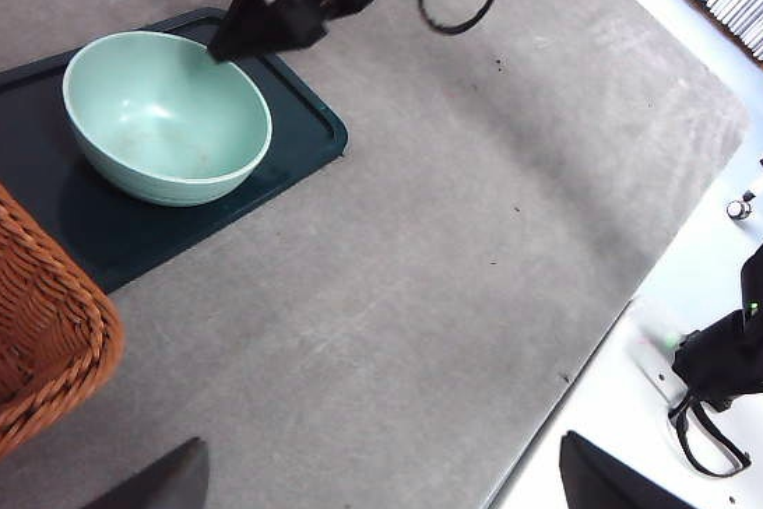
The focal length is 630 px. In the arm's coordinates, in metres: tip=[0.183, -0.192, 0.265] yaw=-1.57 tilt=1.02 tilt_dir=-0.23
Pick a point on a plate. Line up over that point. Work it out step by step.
Plate: at (140, 231)
Where the gripper would land: below the picture
Gap right in the picture ≈ -0.083 m
Gap up in the picture ≈ 0.221 m
Picture right, in the arm's axes = (cos(yaw), sin(yaw)) = (cos(-1.57), sin(-1.57)) = (0.001, -1.000)
Picture up, in the arm's axes = (-sin(yaw), cos(yaw)) = (1.000, 0.001)
Move = gap right × picture right + gap up × picture up = -0.083 × (0.001, -1.000) + 0.221 × (1.000, 0.001) = (0.221, 0.083) m
New position = tip + move = (0.183, -0.192) + (0.221, 0.083) = (0.404, -0.109) m
Distance to move = √(0.221² + 0.083²) = 0.236 m
Lined up before moving (within 0.02 m)? 0.236 ≥ 0.02, so no
